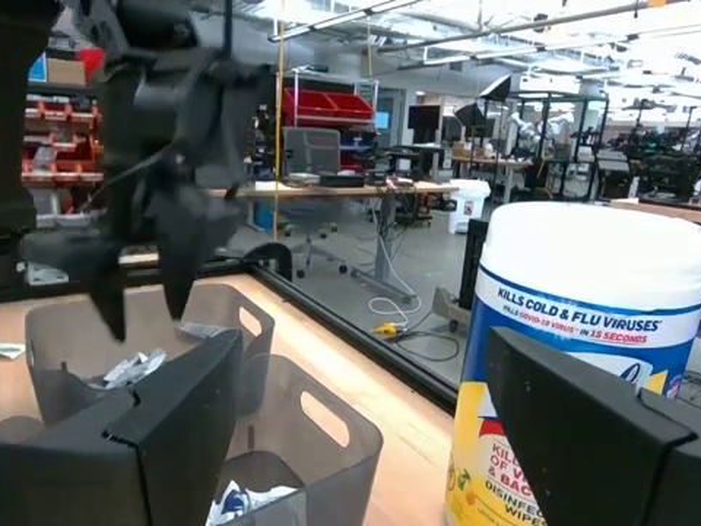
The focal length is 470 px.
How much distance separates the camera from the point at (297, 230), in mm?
3918
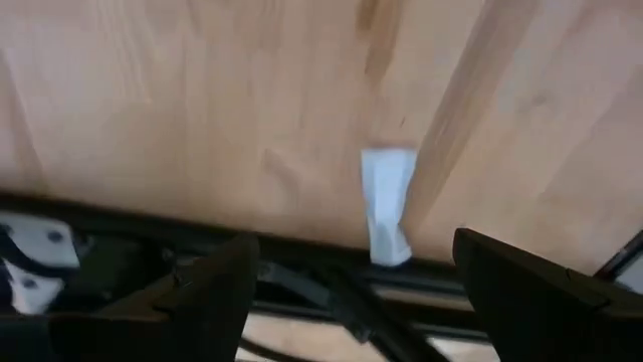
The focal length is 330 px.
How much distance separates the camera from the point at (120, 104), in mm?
181
